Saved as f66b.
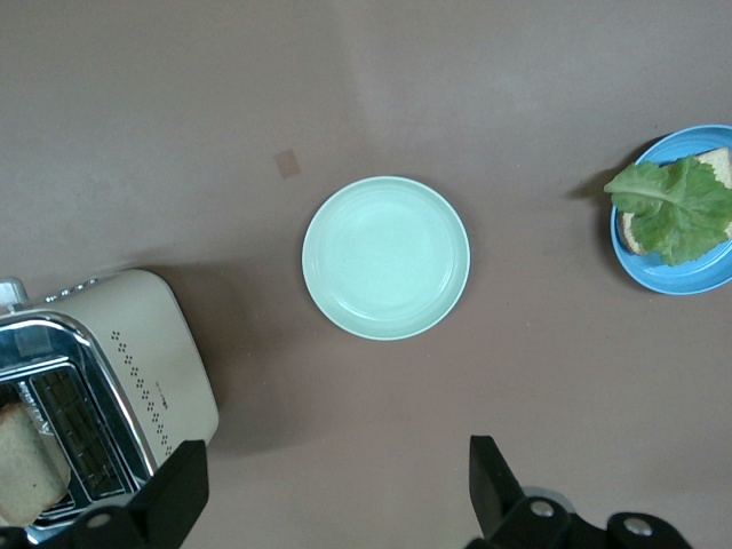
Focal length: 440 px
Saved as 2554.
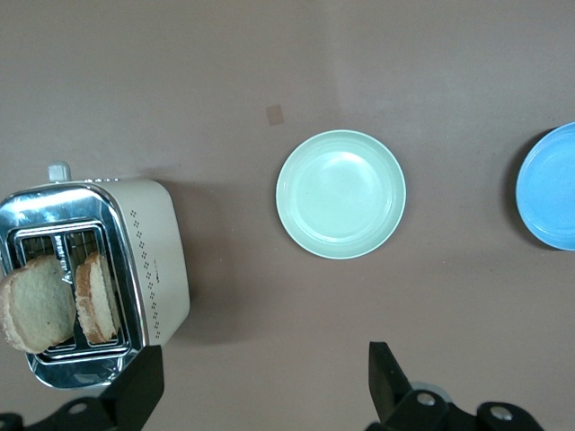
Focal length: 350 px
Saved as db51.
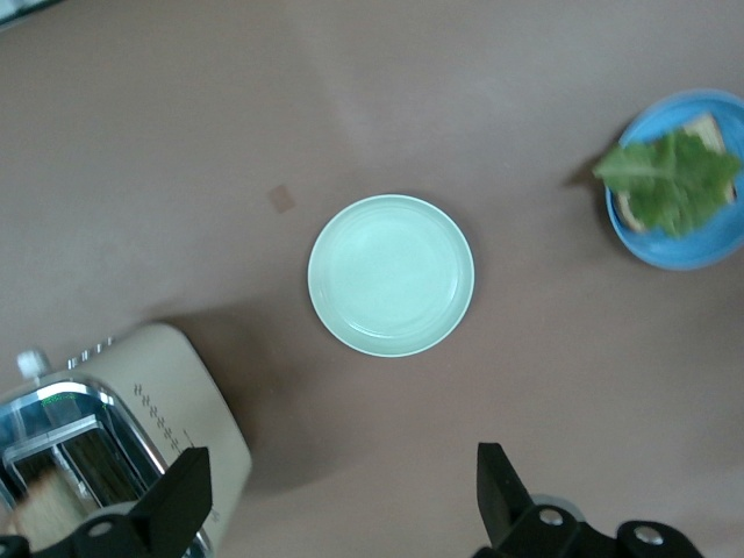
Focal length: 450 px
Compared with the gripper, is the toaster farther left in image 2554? Yes.
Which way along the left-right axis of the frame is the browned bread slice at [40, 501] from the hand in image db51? Left.
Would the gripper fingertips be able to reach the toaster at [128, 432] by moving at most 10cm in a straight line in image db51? No.
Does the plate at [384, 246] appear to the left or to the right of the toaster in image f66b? Right.
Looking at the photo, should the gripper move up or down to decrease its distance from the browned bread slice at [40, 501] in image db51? Down.
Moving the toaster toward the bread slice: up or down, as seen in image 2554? Down.
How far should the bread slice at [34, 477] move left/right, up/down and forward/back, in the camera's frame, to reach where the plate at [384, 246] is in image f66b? 33.0cm to the right, 22.4cm up and 13.0cm forward.
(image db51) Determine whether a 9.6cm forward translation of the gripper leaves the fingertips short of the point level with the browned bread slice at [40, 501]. Yes.
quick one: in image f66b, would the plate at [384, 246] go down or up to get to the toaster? Down.
